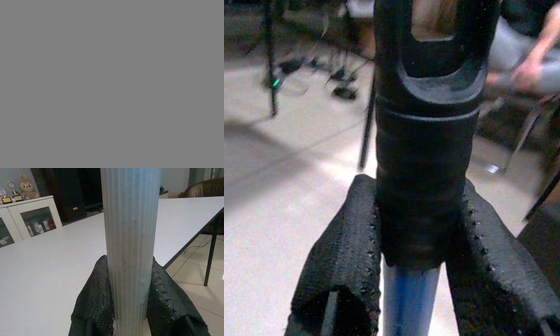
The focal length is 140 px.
In this picture, how far from the camera is the pole near (x=130, y=237)? In mm, please. A rough figure will do. Digits only.
58
Estimate how far from the lens the spot at pixel (x=144, y=284) is. In mm, please. A rough figure will do. Digits only.
66
How far away from the viewer does the spot at pixel (x=120, y=286) sit? In mm, please. A rough figure will do. Digits only.
66
Now find how far the spot at pixel (x=93, y=272) is from the pole near (x=130, y=237). In mm, please. A rough figure will do. Digits only.
30
Determine the distance from the spot at pixel (x=153, y=293) to the spot at pixel (x=120, y=286). In mm, please. A rough figure will do. Digits only.
16
Give me the range from the camera to the spot at pixel (x=153, y=293). In mm, please. A rough figure will do. Digits only.
67
In this picture, how far from the camera is the spot at pixel (x=110, y=292)? In mm, please. A rough figure will do. Digits only.
66
